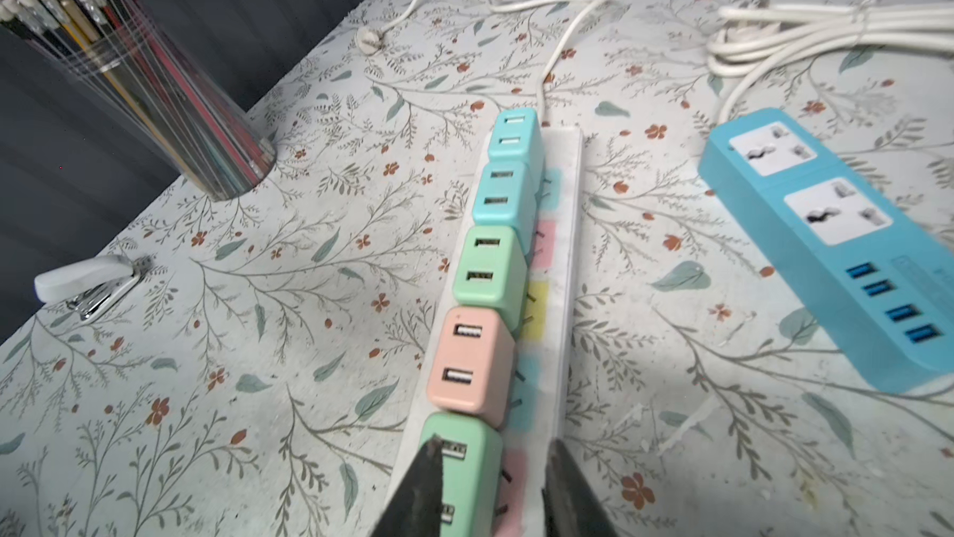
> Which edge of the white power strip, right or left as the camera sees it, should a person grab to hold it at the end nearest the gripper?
Left.
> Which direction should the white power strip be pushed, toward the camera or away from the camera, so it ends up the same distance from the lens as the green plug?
Toward the camera.
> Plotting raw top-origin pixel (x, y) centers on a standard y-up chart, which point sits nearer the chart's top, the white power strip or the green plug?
The green plug.
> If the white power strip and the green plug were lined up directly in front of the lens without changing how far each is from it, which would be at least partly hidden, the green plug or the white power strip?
The white power strip.
